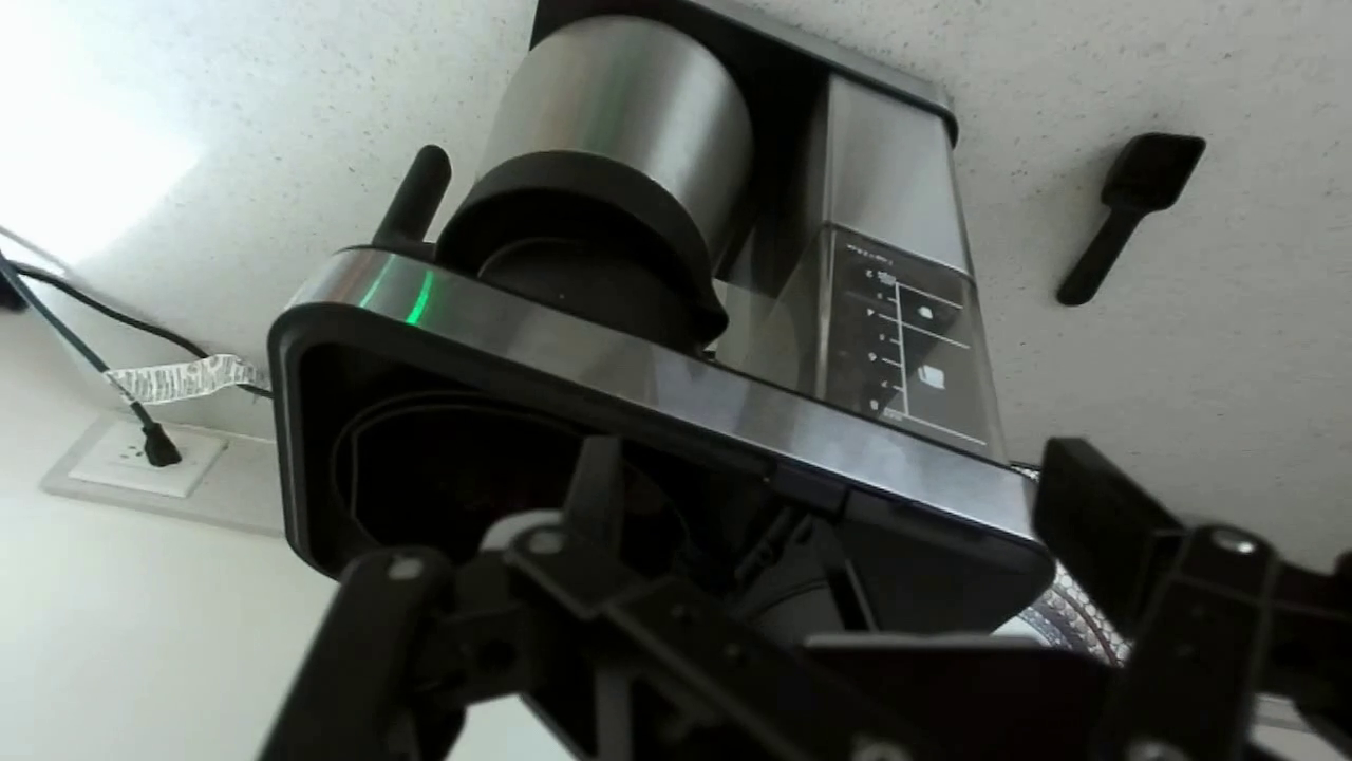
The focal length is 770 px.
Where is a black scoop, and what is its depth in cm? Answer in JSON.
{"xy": [1131, 200], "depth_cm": 47.9}
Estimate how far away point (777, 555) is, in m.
0.26
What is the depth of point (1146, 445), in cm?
67.1
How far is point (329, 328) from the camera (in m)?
0.22
